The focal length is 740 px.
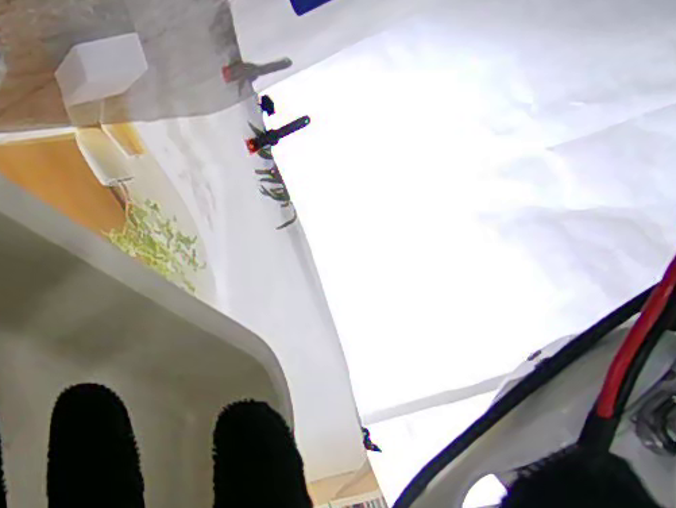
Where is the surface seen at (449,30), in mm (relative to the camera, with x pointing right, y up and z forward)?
(217, 467, 1750)

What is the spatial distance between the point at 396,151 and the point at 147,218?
101.9 cm

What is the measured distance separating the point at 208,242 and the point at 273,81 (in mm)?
259

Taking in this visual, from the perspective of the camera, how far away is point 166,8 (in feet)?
1.92

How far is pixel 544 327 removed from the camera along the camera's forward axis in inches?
71.99

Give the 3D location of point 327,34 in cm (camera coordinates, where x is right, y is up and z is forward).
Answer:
(-1.9, 24.4, 88.9)

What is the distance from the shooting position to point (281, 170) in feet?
3.87

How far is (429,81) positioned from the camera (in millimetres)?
1766

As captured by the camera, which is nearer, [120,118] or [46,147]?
[46,147]

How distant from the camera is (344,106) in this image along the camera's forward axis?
1.75 metres

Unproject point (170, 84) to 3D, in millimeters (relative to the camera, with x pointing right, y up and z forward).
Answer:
(-185, 187, 822)

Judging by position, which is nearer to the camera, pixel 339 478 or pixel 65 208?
pixel 65 208

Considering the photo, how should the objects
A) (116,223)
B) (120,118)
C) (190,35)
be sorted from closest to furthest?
(190,35) → (116,223) → (120,118)

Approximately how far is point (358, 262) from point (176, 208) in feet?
3.15

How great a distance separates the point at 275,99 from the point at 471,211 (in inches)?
30.10

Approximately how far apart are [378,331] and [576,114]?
61.4 cm

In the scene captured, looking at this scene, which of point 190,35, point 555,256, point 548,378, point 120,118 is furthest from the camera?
point 555,256

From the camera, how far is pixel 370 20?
919 millimetres

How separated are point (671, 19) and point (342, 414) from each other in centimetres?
117.9

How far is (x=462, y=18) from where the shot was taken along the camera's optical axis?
1.75 meters

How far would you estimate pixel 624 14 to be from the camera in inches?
69.49

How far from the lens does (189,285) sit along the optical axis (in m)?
0.85
